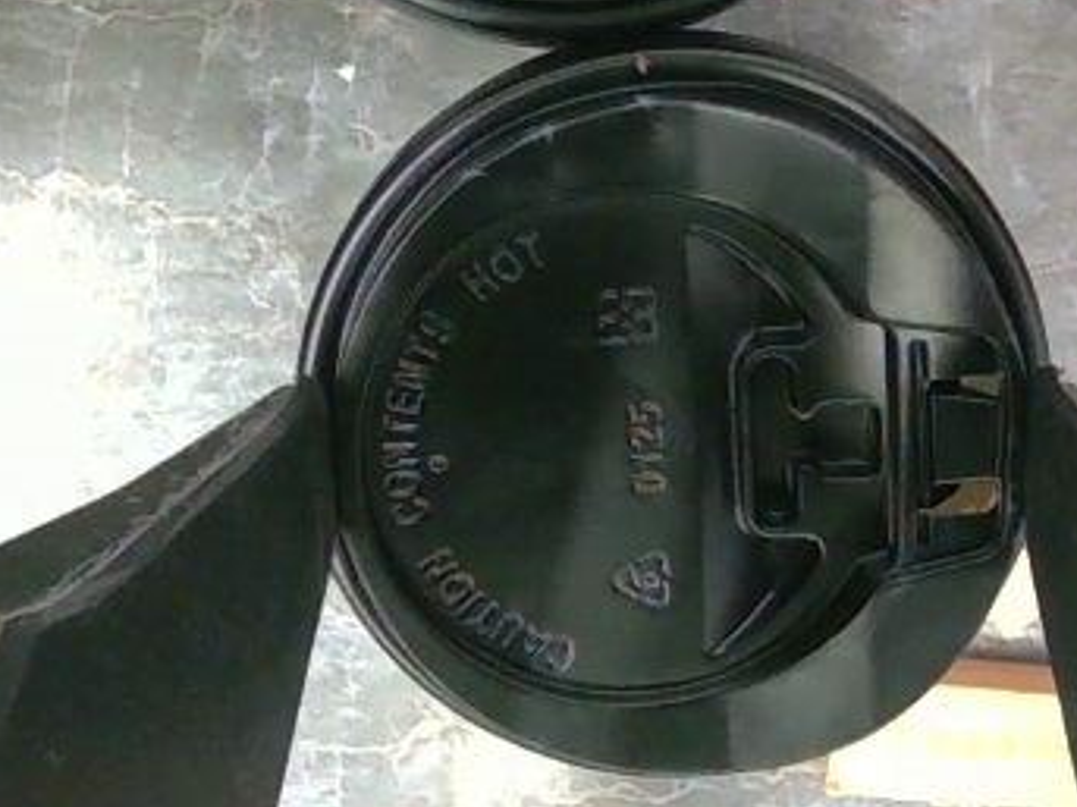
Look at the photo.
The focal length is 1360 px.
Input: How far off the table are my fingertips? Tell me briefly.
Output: The tips are 10.9 centimetres up.
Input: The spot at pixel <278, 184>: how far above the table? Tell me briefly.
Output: Its height is 0.0 centimetres.
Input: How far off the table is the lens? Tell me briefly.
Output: It's 25.3 centimetres up.
